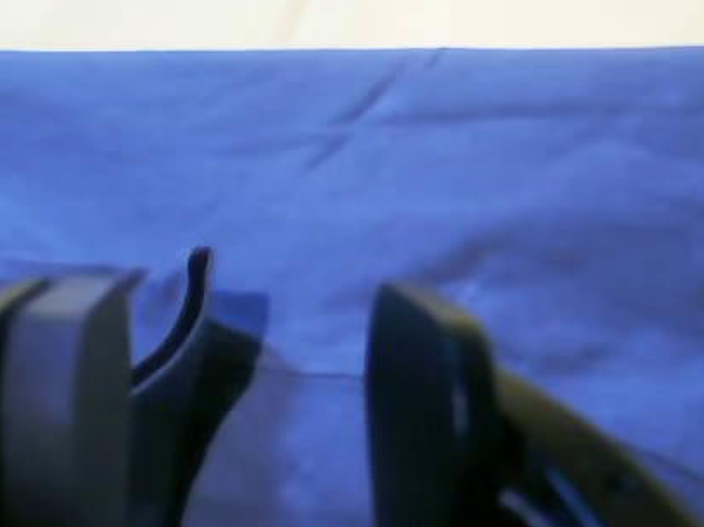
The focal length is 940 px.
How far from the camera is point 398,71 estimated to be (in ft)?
0.80

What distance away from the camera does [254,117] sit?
240 millimetres

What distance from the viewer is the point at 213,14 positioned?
29.1 cm

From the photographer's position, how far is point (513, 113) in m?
0.22

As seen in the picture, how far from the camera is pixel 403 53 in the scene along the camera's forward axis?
0.813ft

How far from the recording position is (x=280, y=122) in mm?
238

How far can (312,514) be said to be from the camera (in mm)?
173

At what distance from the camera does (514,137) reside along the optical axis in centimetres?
21.9
